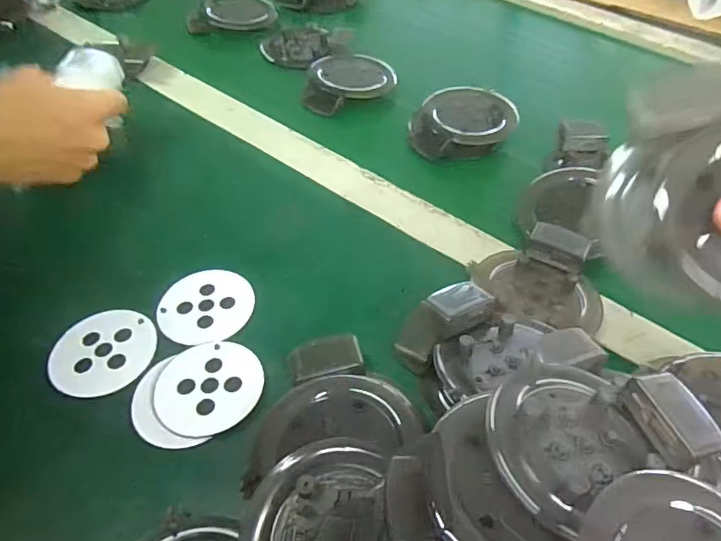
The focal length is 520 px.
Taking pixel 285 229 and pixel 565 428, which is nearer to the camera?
pixel 565 428

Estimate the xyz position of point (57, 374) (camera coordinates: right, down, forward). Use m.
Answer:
(-0.181, 0.063, 0.327)

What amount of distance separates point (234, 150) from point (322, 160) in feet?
0.261

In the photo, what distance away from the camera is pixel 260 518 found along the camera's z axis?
243mm

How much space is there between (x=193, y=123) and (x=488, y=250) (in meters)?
0.308

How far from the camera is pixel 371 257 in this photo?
387mm

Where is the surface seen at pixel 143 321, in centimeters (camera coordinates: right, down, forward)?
(-14.2, 3.3, 35.4)

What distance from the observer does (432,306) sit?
0.315 m

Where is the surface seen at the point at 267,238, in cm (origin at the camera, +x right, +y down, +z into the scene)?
(-7.1, -2.4, 40.3)

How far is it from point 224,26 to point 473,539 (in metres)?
0.621

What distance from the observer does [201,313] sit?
0.358m

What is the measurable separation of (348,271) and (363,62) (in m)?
0.278

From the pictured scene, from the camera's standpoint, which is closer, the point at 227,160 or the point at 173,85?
the point at 227,160

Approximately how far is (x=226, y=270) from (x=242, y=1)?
0.427 m

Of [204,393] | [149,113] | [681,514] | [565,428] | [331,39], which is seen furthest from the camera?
[331,39]

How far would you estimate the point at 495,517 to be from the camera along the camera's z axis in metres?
0.209

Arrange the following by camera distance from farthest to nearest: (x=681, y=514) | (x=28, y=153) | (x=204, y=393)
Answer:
(x=28, y=153) → (x=204, y=393) → (x=681, y=514)

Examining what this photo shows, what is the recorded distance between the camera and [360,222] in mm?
409

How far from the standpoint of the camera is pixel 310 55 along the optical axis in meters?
0.582

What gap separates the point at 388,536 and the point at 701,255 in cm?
18.0

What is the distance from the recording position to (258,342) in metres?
0.343

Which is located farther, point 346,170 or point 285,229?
point 346,170

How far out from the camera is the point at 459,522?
0.682 feet
